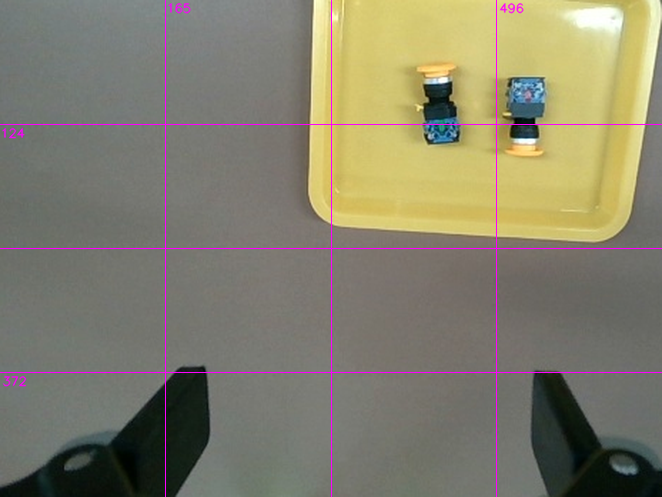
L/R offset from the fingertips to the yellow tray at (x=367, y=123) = left 0.031 m
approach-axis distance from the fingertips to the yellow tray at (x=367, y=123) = 0.423 m
